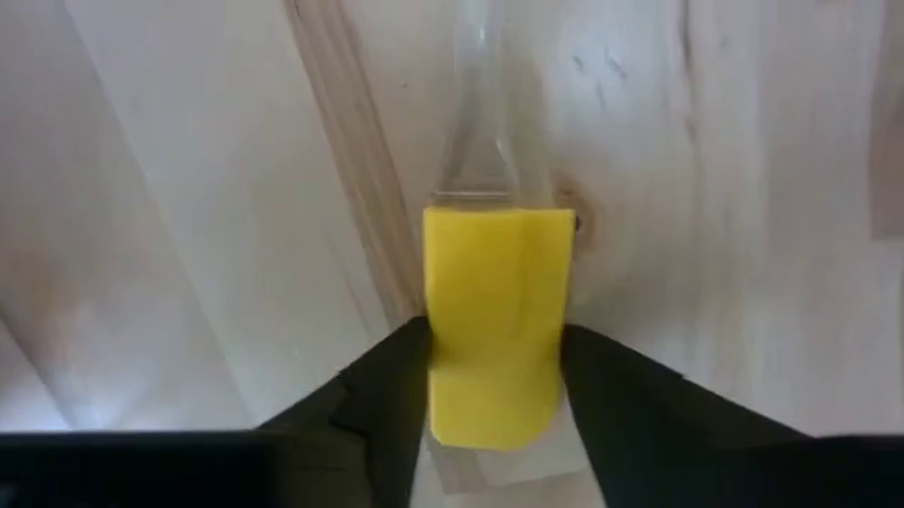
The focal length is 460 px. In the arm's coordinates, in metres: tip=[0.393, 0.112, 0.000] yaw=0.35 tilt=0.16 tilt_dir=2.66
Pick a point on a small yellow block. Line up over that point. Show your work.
Small yellow block: pixel (495, 298)
Where the gripper would land: (498, 338)
Error right in the picture ≈ 0.000 m
Error up in the picture ≈ 0.014 m
Picture right, in the arm's axes = (cos(yaw), sin(yaw)) = (cos(0.35), sin(0.35)) = (0.939, 0.343)
Picture up, in the arm's axes = (-sin(yaw), cos(yaw)) = (-0.343, 0.939)
Move = error right × picture right + error up × picture up = 0.000 × (0.939, 0.343) + 0.014 × (-0.343, 0.939) = (-0.005, 0.013) m
New position = tip + move = (0.393, 0.112) + (-0.005, 0.013) = (0.388, 0.125) m
Length of the move = √((-0.005)² + 0.013²) = 0.014 m
Already lined up (within 0.02 m)? 0.014 < 0.02, so yes
